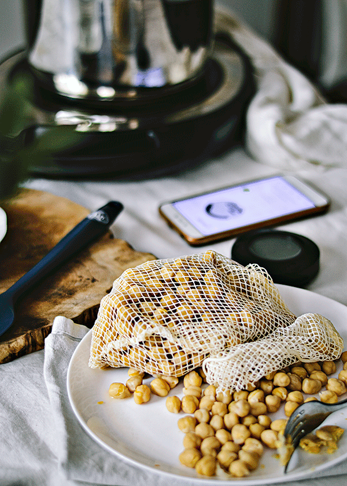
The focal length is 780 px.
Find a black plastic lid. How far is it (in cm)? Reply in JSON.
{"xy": [280, 255], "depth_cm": 61.7}
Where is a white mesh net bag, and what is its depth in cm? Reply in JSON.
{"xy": [195, 320], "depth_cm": 51.9}
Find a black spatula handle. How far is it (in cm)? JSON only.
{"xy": [68, 247], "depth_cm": 62.1}
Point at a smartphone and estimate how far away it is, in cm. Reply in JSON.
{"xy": [242, 208], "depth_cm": 70.2}
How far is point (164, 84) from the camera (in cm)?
73.3
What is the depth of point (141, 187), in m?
0.773
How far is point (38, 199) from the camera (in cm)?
71.2
